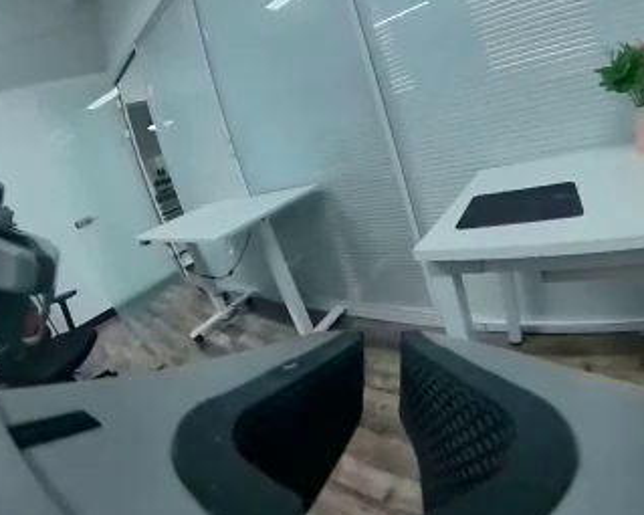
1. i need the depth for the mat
56.9 cm
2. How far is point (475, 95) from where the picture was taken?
86.5 cm
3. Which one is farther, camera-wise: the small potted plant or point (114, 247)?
point (114, 247)
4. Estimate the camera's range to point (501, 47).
72.1 cm
